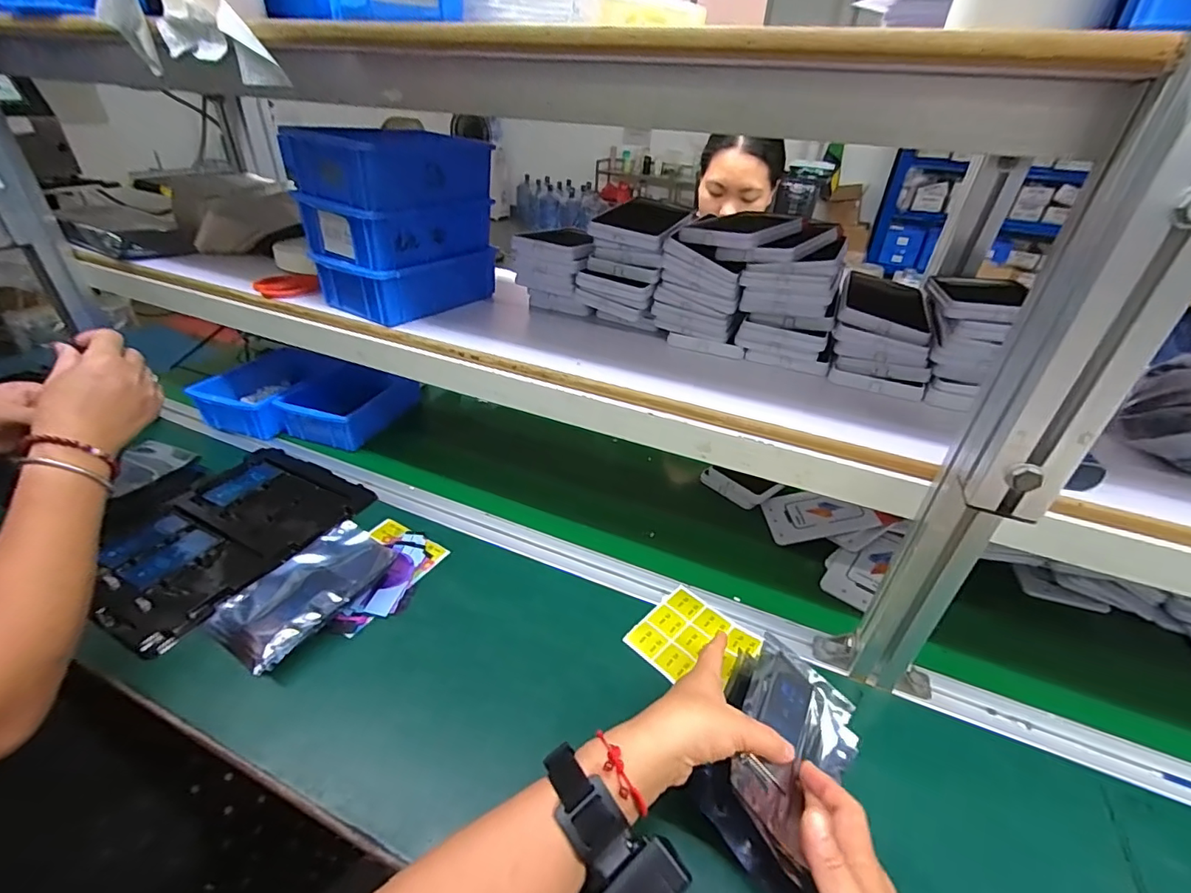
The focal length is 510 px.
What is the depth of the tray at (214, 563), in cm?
60.7
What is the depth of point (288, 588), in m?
0.511
